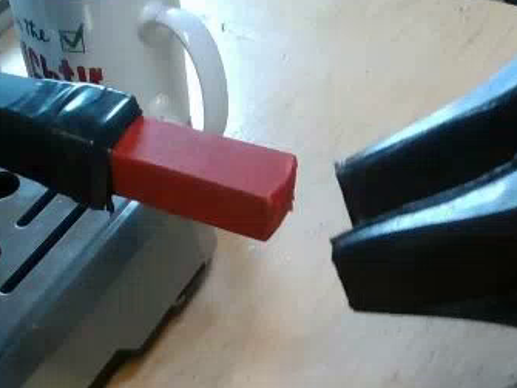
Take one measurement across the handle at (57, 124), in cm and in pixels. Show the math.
True size ≈ 2.8 cm
Edge pixels: (38, 181), (72, 83)
Apparent size = sqrt((72 - 38)^2 + (181 - 83)^2) = 104 px
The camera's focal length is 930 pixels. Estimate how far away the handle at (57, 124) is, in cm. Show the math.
Distance = focal length * true size / apparent size = 930 * 2.8 / 104 = 25.0 cm
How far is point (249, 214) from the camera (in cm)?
23.9
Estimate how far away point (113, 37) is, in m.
0.44
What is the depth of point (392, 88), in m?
0.55
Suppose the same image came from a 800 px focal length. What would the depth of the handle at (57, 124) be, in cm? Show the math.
Distance = focal length * true size / apparent size = 800 * 2.8 / 104 = 21.5 cm
